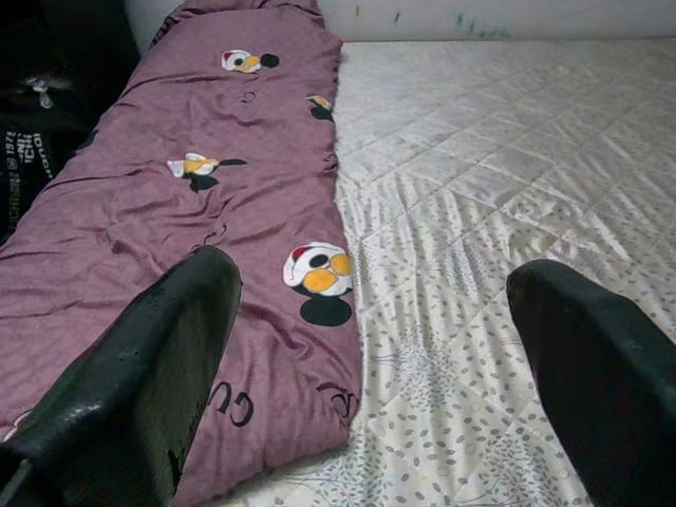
closest between the spot at (237, 412) and the spot at (289, 332): the spot at (237, 412)
the spot at (473, 487) depth (from camera): 36.3 cm
the spot at (153, 166) depth estimate: 72.4 cm
depth at the spot at (294, 59): 105.9 cm
viewer distance to the spot at (214, 262): 8.9 cm
depth to the spot at (198, 259): 8.8 cm
